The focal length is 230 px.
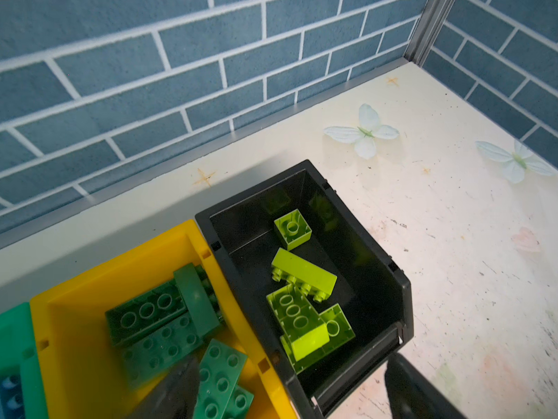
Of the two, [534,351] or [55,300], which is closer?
[55,300]

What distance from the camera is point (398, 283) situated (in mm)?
179

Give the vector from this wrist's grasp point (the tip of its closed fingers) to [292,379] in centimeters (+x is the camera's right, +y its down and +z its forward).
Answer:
(0.5, 4.5, 5.5)

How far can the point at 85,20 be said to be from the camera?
0.22 meters

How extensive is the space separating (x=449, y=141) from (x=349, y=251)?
0.941ft

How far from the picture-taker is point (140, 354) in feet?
0.66

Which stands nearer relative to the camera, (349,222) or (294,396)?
(294,396)

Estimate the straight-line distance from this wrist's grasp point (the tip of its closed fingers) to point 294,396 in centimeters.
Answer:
8.2

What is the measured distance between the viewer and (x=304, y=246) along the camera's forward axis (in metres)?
0.28

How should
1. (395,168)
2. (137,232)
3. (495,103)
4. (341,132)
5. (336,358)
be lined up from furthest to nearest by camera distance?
(495,103), (341,132), (395,168), (137,232), (336,358)

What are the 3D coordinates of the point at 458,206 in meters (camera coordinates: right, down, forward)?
(0.247, -0.003, 0.310)

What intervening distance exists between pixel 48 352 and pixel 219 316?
0.11 metres

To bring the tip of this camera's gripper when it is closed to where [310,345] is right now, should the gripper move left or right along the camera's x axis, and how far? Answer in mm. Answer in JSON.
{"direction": "right", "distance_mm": 22}

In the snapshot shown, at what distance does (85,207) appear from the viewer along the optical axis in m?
0.32

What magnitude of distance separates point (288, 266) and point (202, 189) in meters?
0.16

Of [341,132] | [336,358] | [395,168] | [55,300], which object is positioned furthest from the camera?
[341,132]

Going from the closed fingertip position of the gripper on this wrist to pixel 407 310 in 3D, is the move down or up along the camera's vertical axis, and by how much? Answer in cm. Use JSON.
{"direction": "down", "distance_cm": 2.2}

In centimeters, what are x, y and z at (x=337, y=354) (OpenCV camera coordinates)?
(5.8, 13.2, 21.6)

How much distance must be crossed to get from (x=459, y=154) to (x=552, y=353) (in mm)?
258

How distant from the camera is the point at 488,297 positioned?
25.1 centimetres

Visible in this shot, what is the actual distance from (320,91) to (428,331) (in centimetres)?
39.6

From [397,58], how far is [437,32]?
0.07 metres

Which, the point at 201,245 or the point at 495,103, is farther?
the point at 495,103

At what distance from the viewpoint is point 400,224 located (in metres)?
0.29

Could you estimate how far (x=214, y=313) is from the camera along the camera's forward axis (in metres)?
0.21

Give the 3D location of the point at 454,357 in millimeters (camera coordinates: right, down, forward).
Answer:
(180, 141, 220)

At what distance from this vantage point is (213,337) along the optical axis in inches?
8.43
